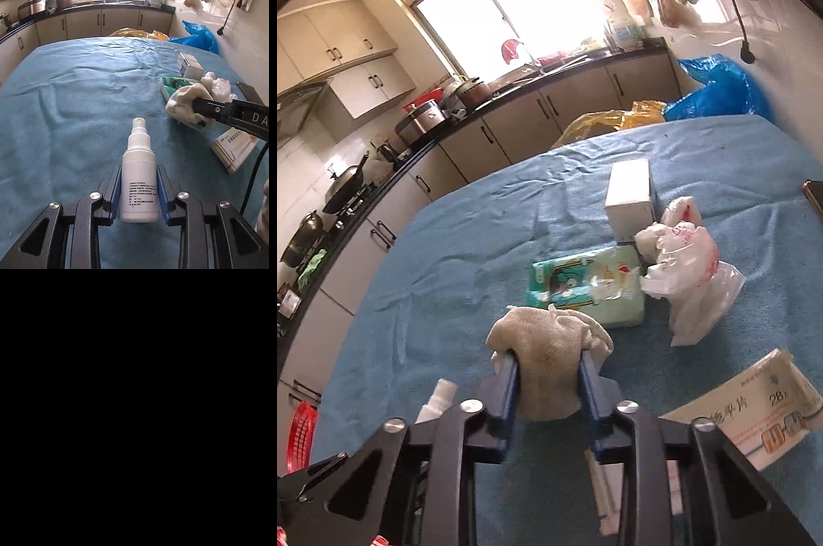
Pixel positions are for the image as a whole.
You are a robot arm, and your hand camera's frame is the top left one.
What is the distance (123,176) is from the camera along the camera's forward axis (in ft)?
0.348

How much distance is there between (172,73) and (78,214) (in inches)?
11.09

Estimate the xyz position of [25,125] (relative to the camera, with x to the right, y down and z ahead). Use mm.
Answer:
(-160, -13, 155)

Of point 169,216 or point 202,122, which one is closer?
point 169,216

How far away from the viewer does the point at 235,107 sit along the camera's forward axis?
0.288 feet

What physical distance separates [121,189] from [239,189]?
157 millimetres

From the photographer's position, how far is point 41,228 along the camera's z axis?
0.050m

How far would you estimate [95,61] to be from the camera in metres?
0.260

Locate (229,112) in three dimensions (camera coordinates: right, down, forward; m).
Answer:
(0.081, -0.019, 0.097)

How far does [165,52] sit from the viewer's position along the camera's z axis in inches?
12.75

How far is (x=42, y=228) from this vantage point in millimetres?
51

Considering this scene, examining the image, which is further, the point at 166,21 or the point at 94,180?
the point at 166,21

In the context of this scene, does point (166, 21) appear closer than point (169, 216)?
No

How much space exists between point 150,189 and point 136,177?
0.014 metres

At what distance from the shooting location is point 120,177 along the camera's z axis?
4.27 inches

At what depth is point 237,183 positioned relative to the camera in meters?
0.140

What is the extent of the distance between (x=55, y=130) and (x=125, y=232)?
14.5 cm
